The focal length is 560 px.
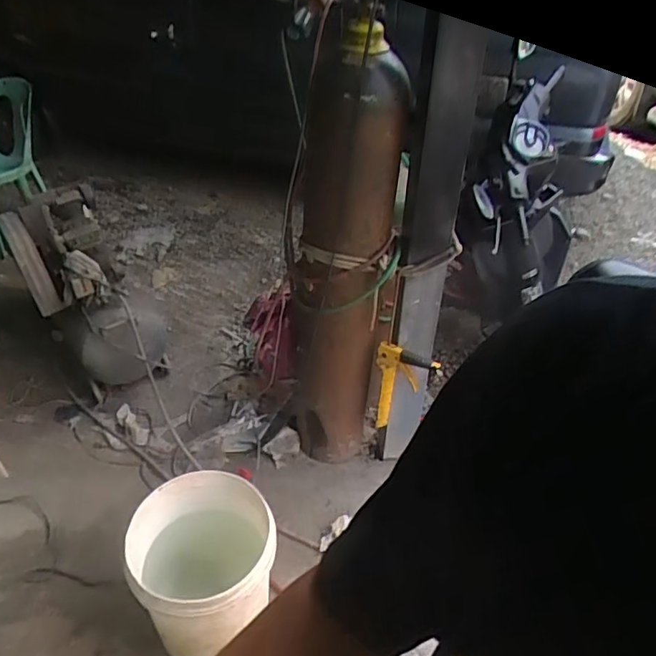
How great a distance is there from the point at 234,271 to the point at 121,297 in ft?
3.381

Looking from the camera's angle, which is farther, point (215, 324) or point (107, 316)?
point (215, 324)

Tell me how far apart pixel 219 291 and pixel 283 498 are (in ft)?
4.087

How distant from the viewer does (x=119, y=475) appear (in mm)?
1775

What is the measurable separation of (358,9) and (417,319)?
29.90 inches

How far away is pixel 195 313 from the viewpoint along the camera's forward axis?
8.400 ft

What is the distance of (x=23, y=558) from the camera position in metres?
1.523

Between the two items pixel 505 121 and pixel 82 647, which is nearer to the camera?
pixel 82 647

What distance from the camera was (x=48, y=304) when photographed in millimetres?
1837

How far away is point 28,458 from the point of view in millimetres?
1801

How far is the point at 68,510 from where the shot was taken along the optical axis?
1651 mm

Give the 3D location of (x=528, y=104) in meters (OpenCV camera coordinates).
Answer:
(0.597, -0.664, 1.683)

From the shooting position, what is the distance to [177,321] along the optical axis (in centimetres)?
250.0

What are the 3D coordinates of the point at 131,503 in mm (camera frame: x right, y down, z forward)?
(-586, 524, 1676)

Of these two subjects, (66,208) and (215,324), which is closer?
(66,208)

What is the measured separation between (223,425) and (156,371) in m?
0.349

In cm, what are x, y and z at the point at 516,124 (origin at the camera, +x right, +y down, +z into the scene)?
(54.8, -59.0, 164.3)

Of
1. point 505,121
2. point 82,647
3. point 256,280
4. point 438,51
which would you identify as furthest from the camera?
point 256,280

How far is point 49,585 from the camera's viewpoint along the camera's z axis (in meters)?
1.473

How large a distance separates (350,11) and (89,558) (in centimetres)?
150.7

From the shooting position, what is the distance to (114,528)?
1.624 meters

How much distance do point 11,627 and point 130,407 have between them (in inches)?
29.73

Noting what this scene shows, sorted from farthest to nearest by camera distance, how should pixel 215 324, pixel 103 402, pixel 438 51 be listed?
1. pixel 215 324
2. pixel 103 402
3. pixel 438 51
